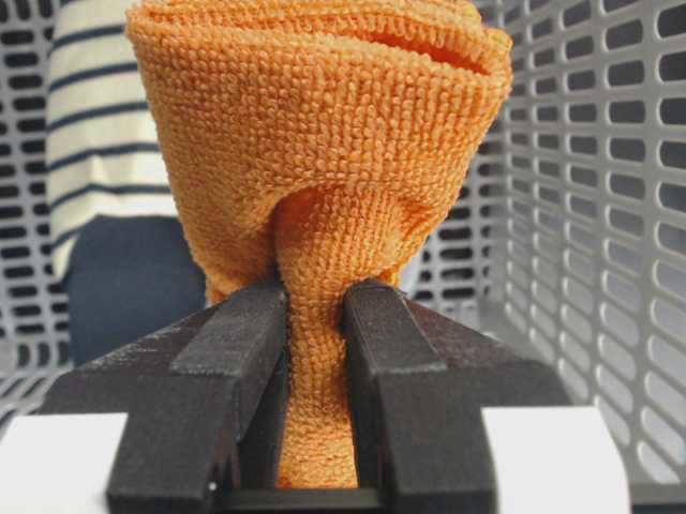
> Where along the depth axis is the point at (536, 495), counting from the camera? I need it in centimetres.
about 7.1 centimetres
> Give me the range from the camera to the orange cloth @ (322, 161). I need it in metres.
about 0.112 metres
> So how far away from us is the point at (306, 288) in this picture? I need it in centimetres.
about 12.8 centimetres
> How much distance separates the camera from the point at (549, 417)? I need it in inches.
about 3.2 inches
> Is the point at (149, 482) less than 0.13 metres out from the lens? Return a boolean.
true
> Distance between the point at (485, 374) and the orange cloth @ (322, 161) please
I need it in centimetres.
about 4.3 centimetres
